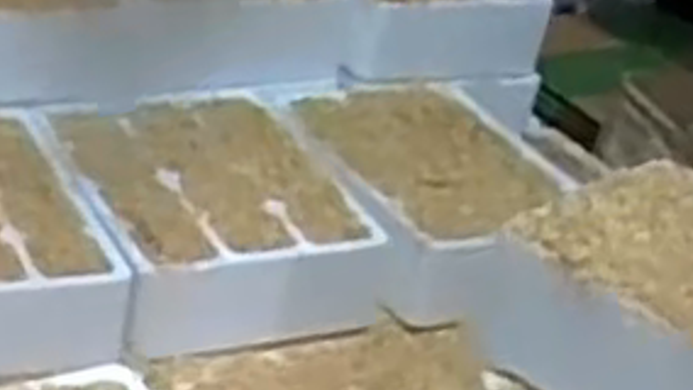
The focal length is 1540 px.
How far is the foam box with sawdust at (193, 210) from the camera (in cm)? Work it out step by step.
Edge pixels: (41, 113), (377, 320)
True span ≈ 28.2 cm
Span in the image = √((377 − 41)² + (320 − 113)²) = 395 px
Depth = focal length × true span / span in the image = 1540 × 28.2 / 395 = 109.9 cm
